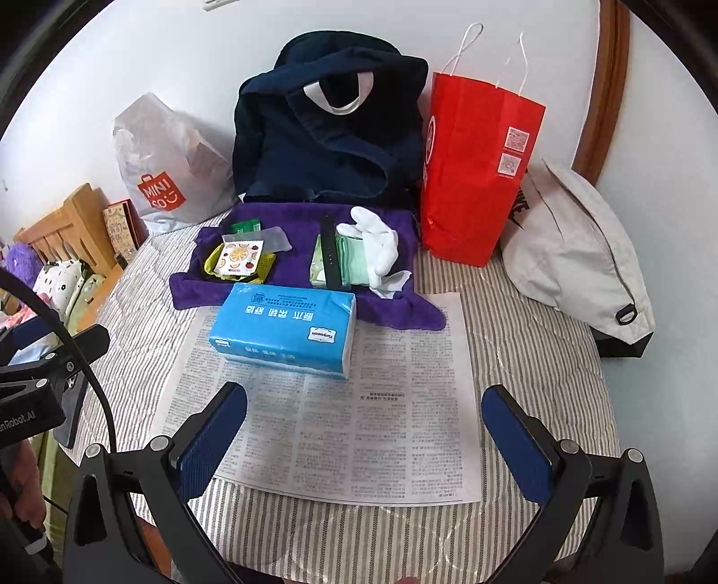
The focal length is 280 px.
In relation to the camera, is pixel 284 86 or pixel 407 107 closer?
pixel 284 86

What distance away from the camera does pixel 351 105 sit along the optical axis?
33.5cm

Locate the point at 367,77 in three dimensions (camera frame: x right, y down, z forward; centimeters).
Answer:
(0.4, -32.7, 29.7)

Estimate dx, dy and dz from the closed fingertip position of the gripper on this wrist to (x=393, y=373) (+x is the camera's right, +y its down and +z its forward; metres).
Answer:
(0.032, 0.041, 0.179)

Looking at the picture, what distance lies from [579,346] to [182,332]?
23.43 inches

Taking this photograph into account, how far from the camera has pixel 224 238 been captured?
39.9 centimetres

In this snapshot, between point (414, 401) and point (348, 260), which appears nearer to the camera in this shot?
point (414, 401)

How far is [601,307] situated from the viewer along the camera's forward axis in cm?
26.8

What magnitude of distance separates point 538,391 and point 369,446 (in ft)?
0.72

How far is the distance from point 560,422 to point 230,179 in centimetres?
72.3

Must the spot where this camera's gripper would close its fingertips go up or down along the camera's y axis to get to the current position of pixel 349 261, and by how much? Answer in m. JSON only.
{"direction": "up", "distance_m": 0.094}

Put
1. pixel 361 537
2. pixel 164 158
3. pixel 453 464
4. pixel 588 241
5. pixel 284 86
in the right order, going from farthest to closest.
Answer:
1. pixel 164 158
2. pixel 284 86
3. pixel 588 241
4. pixel 453 464
5. pixel 361 537

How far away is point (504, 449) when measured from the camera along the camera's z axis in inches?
3.19

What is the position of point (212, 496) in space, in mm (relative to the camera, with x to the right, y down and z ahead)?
(-163, 203, 208)

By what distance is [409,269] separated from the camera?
36.4 centimetres

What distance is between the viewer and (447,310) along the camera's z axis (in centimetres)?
35.9

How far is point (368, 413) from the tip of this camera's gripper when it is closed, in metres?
0.17

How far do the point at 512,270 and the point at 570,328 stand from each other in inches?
5.39

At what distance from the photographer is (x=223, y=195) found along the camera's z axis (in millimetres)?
502

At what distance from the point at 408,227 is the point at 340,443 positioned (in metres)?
0.33

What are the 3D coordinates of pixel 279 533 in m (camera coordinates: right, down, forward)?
(-0.083, 0.223, 0.193)

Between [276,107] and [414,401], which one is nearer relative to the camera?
[414,401]

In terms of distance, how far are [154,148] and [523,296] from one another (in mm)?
667

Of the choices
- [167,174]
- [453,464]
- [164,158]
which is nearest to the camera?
[453,464]

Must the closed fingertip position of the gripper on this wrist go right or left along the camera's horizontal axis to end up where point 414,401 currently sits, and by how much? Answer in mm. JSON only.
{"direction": "right", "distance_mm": 53}

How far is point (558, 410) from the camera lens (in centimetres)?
26.8

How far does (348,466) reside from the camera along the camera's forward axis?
23.9 centimetres
